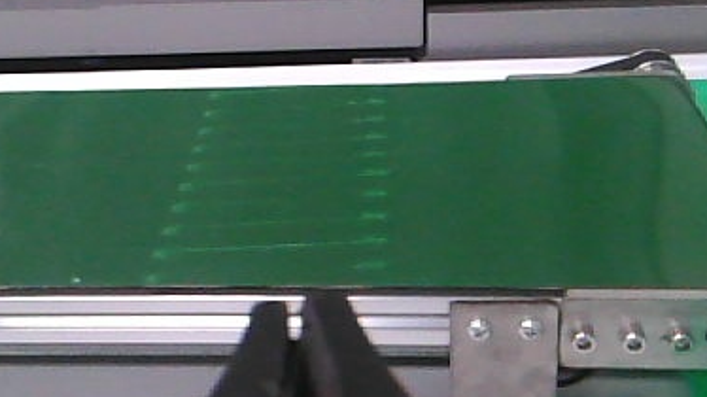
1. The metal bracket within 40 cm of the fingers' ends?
yep
